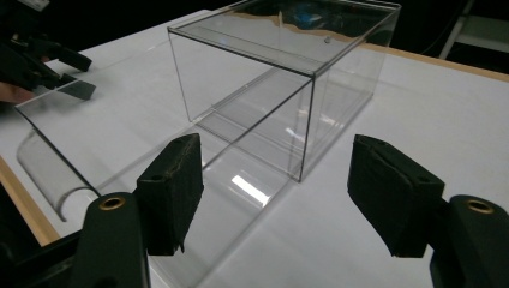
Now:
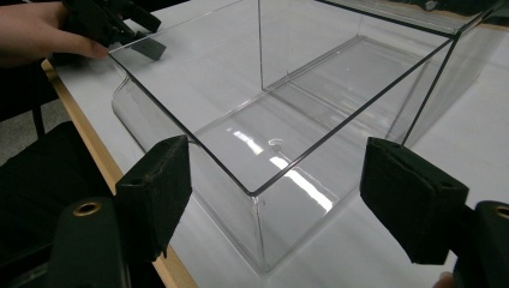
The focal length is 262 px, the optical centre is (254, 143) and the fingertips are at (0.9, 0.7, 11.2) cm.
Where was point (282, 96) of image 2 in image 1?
[208, 126]
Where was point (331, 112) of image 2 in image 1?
[253, 137]
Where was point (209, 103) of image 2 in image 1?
[139, 139]
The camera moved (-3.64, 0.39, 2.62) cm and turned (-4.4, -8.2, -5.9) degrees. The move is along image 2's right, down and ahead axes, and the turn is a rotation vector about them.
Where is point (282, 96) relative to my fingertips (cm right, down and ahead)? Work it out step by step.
Same point in image 1: (208, 126)
Lens distortion: small
Corrected for the turn = (208, 126) rotated by (4.4, 8.2, 5.9) degrees = (249, 103)
Disparity in x = 249 − 282 = -33 px
Pixels from centre = 249 − 254 = -5 px
Depth = (focal length × move right − pixels from centre × move ahead) ÷ disparity = (262 × (-3.64) − (-5) × 2.62) ÷ (-33) = (-953.68 − (-13.1)) ÷ (-33) = -940.58 ÷ (-33) = 28.5 cm
Right of the camera = (x − centre x) × depth ÷ focal length = (282 − 254) × 28.5 ÷ 262 = 3.0 cm
Down from the camera = (y − centre y) × depth ÷ focal length = (96 − 143) × 28.5 ÷ 262 = -5.1 cm
From the fingertips = (right, down, depth) − fingertips = (3.0, -5.1, 28.5) − (0.9, 0.7, 11.2) = (2.1, -5.8, 17.3) cm
Between the fingers? no
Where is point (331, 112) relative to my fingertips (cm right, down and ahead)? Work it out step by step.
Same point in image 1: (253, 137)
Lens distortion: small
Corrected for the turn = (253, 137) rotated by (4.4, 8.2, 5.9) degrees = (292, 119)
Disparity in x = 292 − 331 = -39 px
Pixels from centre = 292 − 254 = 38 px
Depth = (focal length × move right − pixels from centre × move ahead) ÷ disparity = (262 × (-3.64) − 38 × 2.62) ÷ (-39) = (-953.68 − 99.56) ÷ (-39) = -1053.24 ÷ (-39) = 27.0 cm
Right of the camera ≈ 8.0 cm
Down from the camera ≈ -3.3 cm
From the fingertips = (right, down, depth) − fingertips = (8.0, -3.3, 27.0) − (0.9, 0.7, 11.2) = (7.1, -4.0, 15.8) cm
Between the fingers? no
